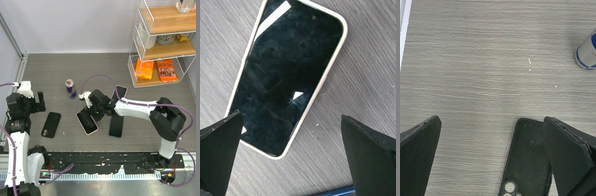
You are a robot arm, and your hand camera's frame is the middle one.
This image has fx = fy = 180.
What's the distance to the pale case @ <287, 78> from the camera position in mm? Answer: 161 millimetres
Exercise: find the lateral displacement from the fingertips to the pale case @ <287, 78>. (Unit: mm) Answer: 3 millimetres left
